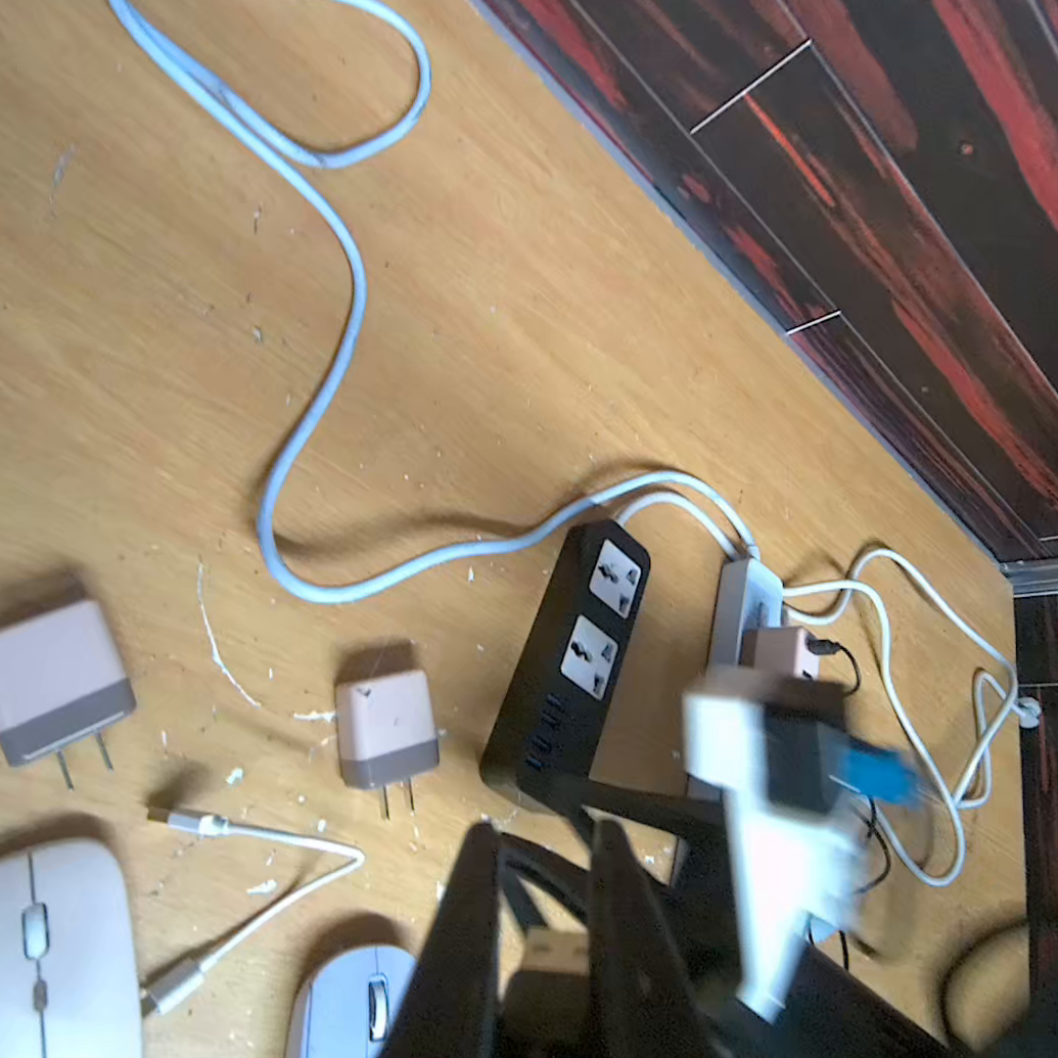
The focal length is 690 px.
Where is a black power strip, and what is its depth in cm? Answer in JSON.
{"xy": [544, 739], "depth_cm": 36.5}
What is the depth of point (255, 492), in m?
0.33
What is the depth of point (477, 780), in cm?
37.0
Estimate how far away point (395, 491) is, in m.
0.38
